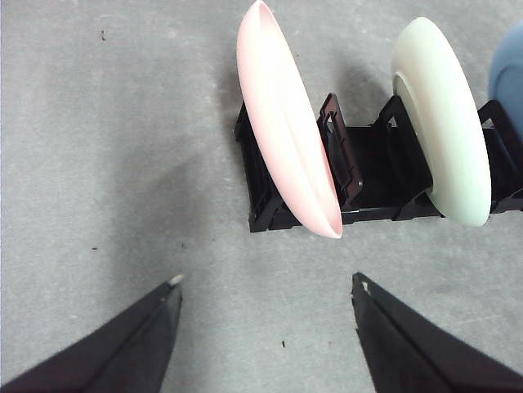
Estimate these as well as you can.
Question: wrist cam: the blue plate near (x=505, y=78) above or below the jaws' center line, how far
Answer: Up 5.0 centimeters.

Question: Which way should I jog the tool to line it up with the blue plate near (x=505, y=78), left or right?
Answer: Right.

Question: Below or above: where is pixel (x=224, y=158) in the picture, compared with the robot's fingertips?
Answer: Above.

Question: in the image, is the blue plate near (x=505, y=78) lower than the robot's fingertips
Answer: No.

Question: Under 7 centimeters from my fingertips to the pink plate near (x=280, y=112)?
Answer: No.

